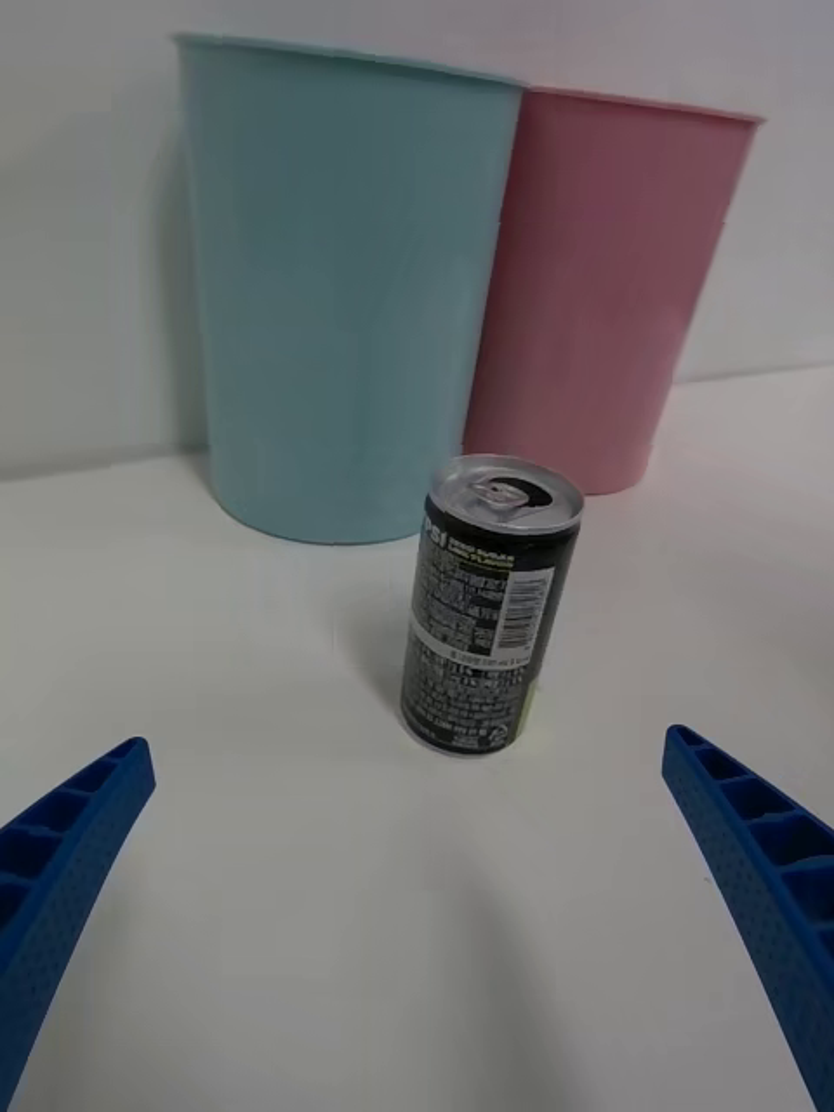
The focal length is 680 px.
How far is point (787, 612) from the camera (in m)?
0.363
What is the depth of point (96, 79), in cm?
33.2
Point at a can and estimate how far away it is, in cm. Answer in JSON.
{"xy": [494, 562], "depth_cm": 21.2}
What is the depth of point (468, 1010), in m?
0.180
